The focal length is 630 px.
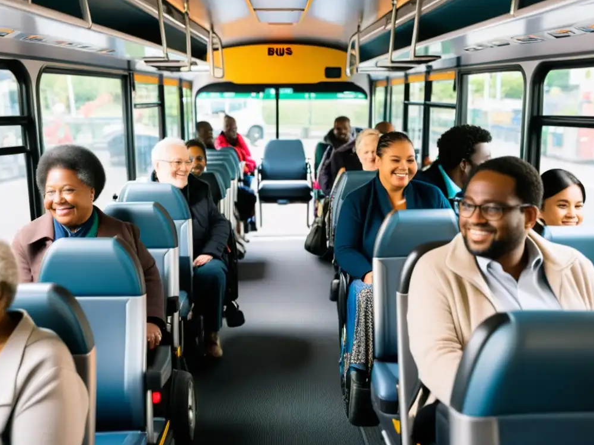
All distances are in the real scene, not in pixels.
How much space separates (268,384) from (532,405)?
285 centimetres

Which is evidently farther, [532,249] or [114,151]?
[114,151]

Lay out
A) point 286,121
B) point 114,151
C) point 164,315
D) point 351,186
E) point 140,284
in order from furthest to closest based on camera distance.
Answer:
point 286,121 → point 114,151 → point 351,186 → point 164,315 → point 140,284

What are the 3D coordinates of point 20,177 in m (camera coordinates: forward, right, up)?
(4.05, -1.78, 0.29)

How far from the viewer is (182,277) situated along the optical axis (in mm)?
4018

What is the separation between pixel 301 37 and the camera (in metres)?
9.71

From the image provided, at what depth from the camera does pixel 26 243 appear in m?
2.45

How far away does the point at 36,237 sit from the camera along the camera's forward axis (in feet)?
8.05

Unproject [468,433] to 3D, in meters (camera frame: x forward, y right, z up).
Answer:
(1.21, 0.33, -0.41)

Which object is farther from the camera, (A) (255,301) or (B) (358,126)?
(B) (358,126)

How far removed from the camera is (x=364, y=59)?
939cm

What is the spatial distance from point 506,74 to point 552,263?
3.66 m

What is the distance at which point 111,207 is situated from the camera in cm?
314

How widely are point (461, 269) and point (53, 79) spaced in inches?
153

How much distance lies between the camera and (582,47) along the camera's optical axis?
3.77 m

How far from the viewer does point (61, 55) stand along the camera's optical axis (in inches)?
182

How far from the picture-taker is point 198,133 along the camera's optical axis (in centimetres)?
810

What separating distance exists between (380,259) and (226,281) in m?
2.01

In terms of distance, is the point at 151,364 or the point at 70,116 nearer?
the point at 151,364

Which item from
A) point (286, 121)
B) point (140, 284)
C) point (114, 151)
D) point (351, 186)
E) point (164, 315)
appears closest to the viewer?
point (140, 284)

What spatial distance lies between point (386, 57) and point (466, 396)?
4.56 meters

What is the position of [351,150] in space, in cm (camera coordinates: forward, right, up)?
(716, 62, 82)

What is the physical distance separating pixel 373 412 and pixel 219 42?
530cm
